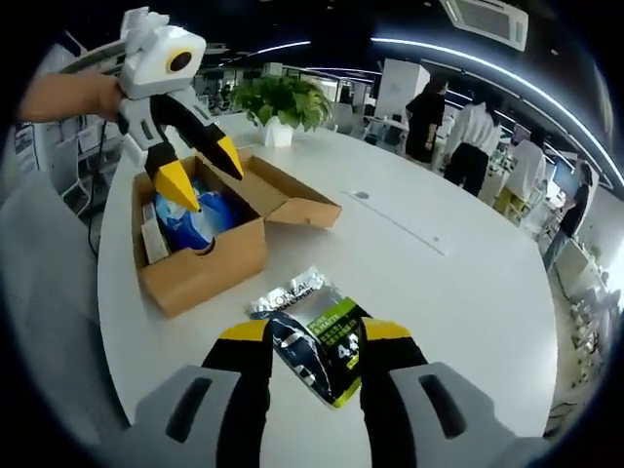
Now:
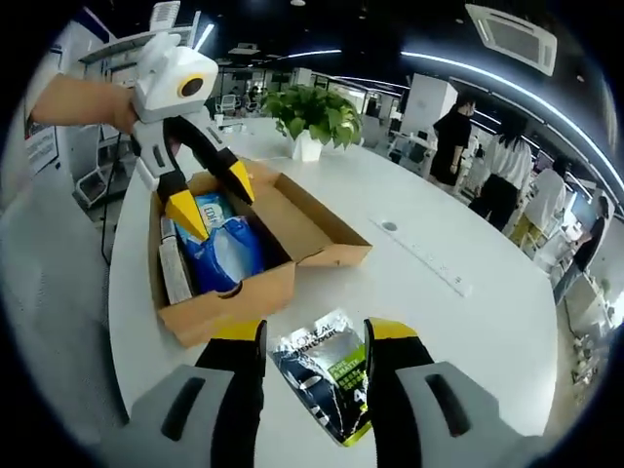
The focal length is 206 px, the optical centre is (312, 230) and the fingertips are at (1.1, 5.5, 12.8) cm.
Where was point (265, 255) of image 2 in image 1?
[236, 220]
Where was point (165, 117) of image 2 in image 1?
[152, 94]
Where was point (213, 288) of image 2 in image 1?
[188, 247]
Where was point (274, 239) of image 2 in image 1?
[244, 203]
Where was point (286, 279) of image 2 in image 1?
[257, 238]
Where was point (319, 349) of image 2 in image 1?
[297, 307]
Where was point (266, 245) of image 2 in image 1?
[238, 212]
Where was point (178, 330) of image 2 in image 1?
[159, 293]
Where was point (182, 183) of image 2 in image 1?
[172, 154]
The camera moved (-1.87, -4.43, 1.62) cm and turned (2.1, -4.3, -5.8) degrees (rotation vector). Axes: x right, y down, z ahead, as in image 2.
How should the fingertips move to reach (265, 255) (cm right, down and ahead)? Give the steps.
In image 1: (236, 220)
Lens distortion: small
Corrected for the turn = (236, 220) rotated by (-2.1, 4.3, 5.8) degrees = (254, 221)
Parallax in y = 221 - 255 = -34 px
Pixels from centre = 221 - 230 = -9 px
Depth = (focal length * move down - pixels from centre * move ahead) / parallax = (206 * (-4.43) - (-9) * 1.62) / (-34) = (-912.58 - (-14.58)) / (-34) = -898 / (-34) = 26.4 cm
Right of the camera: about -6.2 cm
Down from the camera: about 3.3 cm
From the fingertips = (right, down, depth) - fingertips = (-6.2, 3.3, 26.4) - (1.1, 5.5, 12.8) = (-7.3, -2.2, 13.6) cm
Between the fingers? no
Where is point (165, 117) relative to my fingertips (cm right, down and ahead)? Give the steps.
In image 1: (152, 94)
Lens distortion: too large to triangulate
Estimated depth: about 13.6 cm
Right of the camera: about -14.1 cm
Down from the camera: about -10.8 cm
From the fingertips = (right, down, depth) - fingertips = (-14.1, -10.8, 13.6) - (1.1, 5.5, 12.8) = (-15.2, -16.3, 0.8) cm
Between the fingers? no
